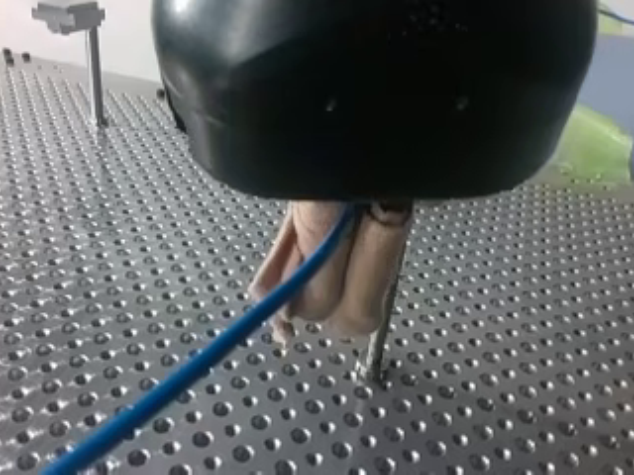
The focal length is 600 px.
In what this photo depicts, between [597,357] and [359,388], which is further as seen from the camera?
[597,357]

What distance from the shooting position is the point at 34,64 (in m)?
0.742

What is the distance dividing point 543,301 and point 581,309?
0.023 meters

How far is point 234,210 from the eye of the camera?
0.464m

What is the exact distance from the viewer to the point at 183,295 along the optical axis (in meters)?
0.361

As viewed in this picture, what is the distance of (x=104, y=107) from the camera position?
0.633m

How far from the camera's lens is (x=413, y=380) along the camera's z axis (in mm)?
319

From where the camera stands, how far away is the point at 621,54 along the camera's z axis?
0.919 meters

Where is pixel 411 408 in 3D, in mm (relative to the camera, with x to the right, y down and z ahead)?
(47, 85, 299)

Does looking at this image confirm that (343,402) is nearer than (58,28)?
Yes

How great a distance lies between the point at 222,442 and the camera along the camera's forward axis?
268mm

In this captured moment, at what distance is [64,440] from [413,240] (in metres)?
0.280

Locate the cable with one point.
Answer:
(205, 359)

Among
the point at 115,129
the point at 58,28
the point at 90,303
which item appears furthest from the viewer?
the point at 115,129

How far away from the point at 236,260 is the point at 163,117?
279 millimetres

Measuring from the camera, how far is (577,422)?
0.302m

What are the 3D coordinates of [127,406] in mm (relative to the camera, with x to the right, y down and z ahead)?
(-89, 80, 281)

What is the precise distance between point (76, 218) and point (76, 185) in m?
0.057
